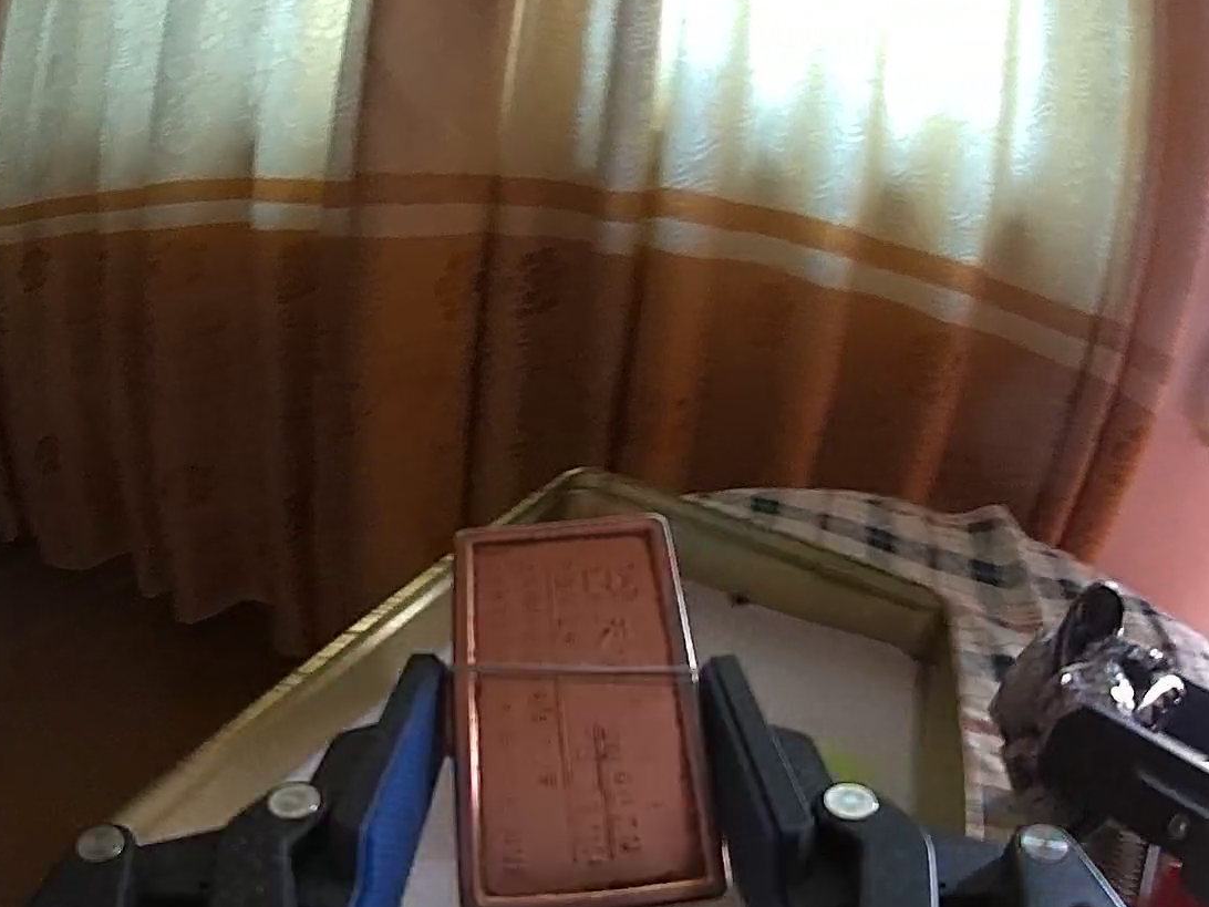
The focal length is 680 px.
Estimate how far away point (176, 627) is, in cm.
106.0
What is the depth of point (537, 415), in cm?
77.5
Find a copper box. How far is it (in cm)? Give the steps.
Location: (581, 766)
Edge pixels: (454, 728), (696, 707)
Span in pixels = √((696 − 454)² + (728 − 707)²) = 243 px
Actual span ≈ 4.0 cm
Depth = focal length × actual span / span in pixels = 680 × 4.0 / 243 = 11.2 cm
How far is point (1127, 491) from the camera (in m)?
0.571
